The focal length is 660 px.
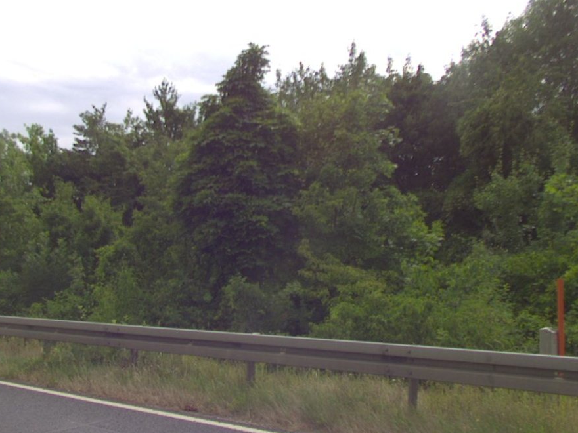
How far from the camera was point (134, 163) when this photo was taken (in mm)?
28163

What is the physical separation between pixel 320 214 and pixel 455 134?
14.8m

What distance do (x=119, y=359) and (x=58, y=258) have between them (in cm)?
782

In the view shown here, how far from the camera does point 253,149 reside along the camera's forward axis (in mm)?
12317

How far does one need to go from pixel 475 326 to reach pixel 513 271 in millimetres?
4008

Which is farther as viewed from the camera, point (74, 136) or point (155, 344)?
point (74, 136)

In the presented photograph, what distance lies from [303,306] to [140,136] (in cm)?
2302

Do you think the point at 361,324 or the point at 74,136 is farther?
the point at 74,136

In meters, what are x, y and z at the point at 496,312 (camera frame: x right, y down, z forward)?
(3.03, 1.41, 10.22)

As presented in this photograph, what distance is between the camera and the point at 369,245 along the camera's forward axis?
1239 centimetres

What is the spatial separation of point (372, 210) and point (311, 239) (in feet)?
3.98

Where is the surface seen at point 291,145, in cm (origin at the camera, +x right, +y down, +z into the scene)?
(1, -136, 1329)

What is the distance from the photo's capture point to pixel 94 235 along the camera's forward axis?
16.7m

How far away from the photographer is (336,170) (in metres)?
12.1

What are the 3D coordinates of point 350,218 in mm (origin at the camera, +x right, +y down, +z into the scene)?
(1085, 51, 12254)

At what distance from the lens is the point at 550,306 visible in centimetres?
1188

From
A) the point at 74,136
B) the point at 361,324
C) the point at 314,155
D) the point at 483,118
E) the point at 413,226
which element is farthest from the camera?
the point at 74,136

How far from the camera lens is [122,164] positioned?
28771 mm

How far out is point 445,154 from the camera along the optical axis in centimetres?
2551

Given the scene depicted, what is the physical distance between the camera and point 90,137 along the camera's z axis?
31.9 metres

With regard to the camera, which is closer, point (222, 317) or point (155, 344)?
point (155, 344)

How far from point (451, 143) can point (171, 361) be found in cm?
1896

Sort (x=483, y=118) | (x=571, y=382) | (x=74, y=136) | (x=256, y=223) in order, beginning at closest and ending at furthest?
(x=571, y=382), (x=256, y=223), (x=483, y=118), (x=74, y=136)
